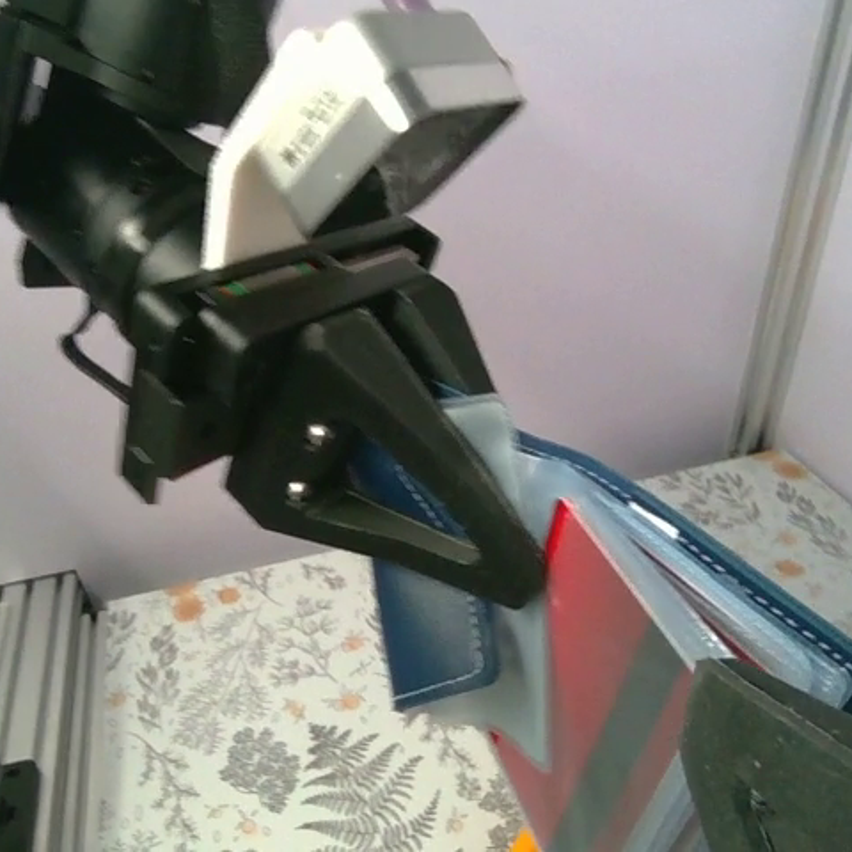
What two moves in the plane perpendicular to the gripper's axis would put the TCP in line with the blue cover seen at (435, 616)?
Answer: It's 2.6 cm right and 5.7 cm down in the gripper's frame.
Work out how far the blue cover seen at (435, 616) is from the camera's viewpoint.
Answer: Roughly 19.9 cm from the viewpoint.
